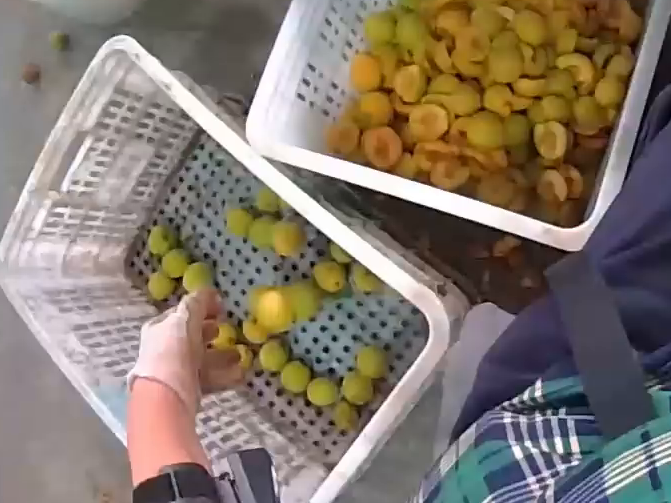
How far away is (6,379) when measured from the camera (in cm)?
105.5

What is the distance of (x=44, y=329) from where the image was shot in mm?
724

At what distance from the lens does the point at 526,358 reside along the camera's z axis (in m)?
0.356

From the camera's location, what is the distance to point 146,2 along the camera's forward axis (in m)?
1.046

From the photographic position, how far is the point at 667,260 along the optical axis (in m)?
0.300

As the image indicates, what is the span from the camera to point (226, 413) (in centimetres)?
85.4

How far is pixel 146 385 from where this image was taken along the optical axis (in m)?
0.447

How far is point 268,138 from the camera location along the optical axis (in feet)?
2.020
